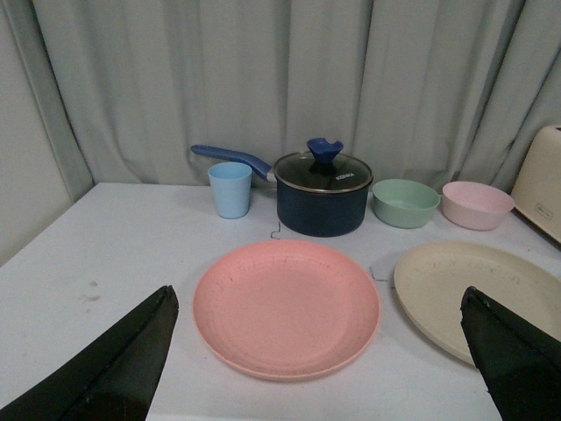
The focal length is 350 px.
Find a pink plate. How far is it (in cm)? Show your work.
Pixel: (287, 309)
Opposite edges: (193, 310), (379, 310)
Size in pixels = 379 − 193 = 186 px
Physical size ≈ 21.7 cm
Distance = focal length × physical size ÷ size in pixels = 350 × 21.7 ÷ 186 = 40.8 cm
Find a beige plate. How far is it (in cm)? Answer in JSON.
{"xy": [433, 275], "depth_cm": 49.9}
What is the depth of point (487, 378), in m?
0.09
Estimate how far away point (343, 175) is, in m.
0.57
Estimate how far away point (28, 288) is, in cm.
47.2
